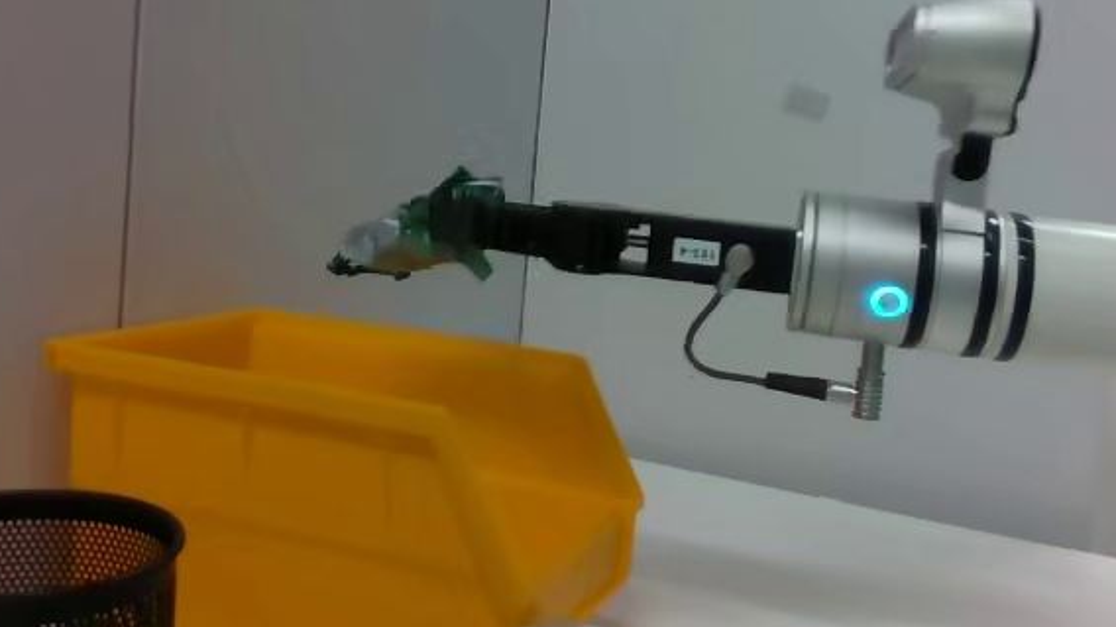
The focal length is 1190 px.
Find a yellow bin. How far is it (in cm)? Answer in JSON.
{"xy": [395, 498], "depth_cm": 43.9}
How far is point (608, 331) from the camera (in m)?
0.882
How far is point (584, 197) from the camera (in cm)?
88.3
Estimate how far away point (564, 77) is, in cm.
88.3
